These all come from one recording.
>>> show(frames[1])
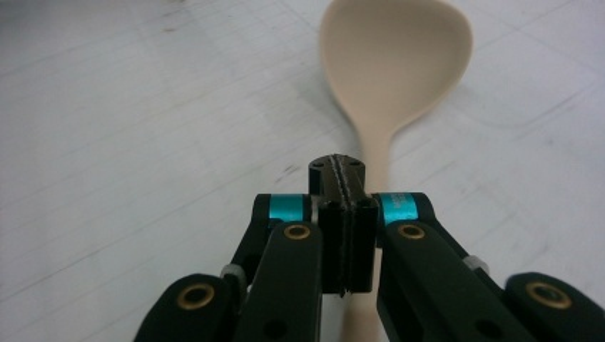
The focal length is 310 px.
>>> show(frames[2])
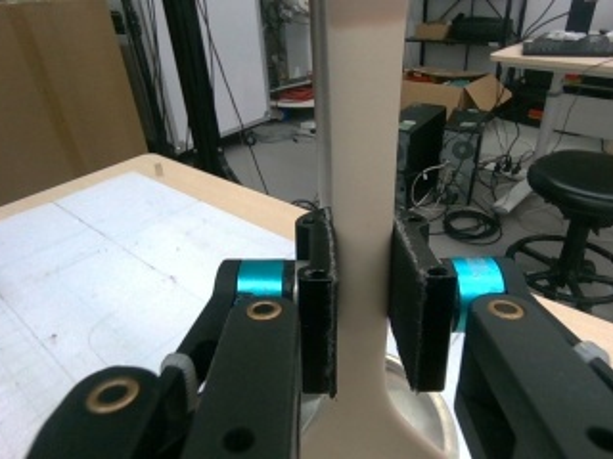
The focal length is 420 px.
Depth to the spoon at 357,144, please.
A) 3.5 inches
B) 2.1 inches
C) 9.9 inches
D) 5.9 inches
A
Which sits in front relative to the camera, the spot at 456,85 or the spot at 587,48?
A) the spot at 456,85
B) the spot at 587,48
B
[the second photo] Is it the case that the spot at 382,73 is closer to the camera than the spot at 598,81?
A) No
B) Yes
B
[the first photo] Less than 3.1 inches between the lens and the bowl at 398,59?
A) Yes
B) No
B
